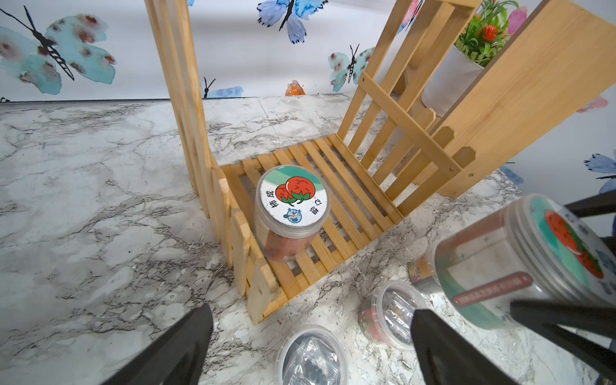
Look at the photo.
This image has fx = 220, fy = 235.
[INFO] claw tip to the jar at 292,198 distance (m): 0.145
